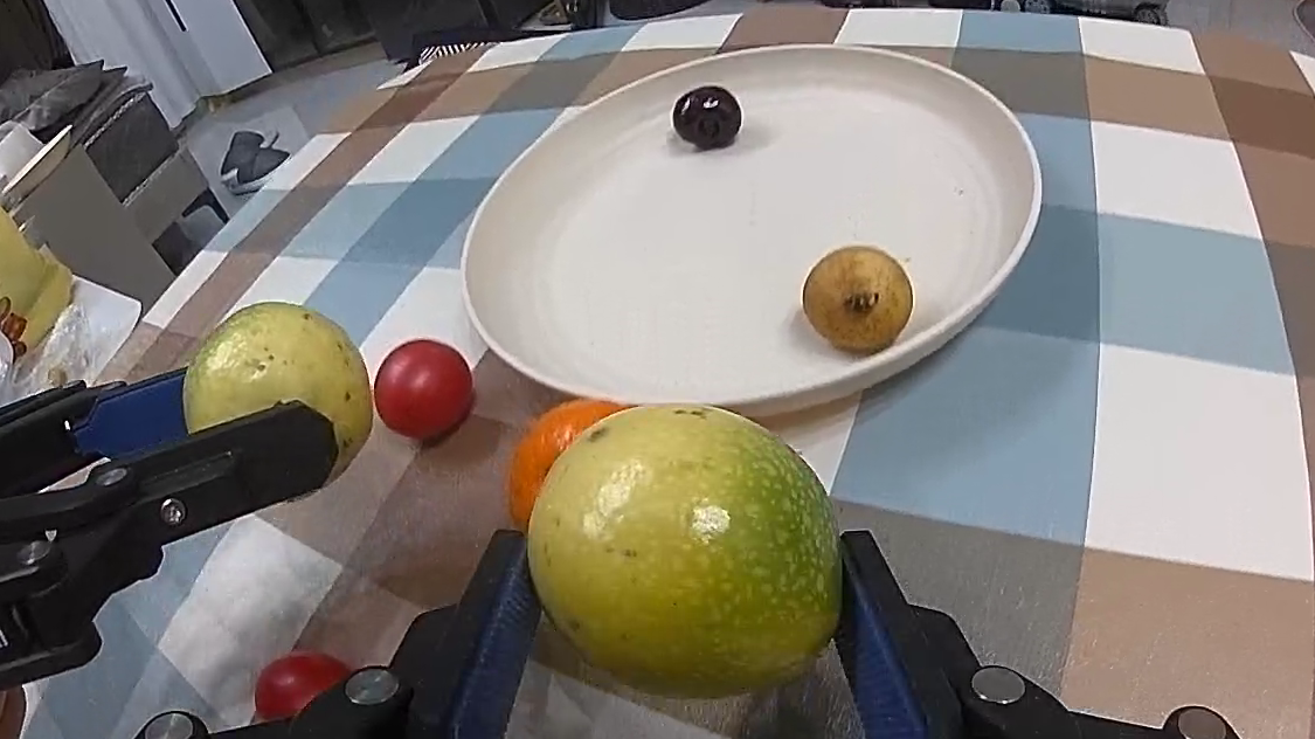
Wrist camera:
Width-wise, the green-yellow fruit seen at (683, 538) comes in at 1.8 in.
The distance from the cream plate seen at (631, 264) to the red fruit seen at (423, 385) is 3.4 in.
Relative to the camera, the red fruit seen at (423, 385) sits at a depth of 8.2 in.
The range from the camera to the green-yellow fruit seen at (683, 538) is 3.7 in.
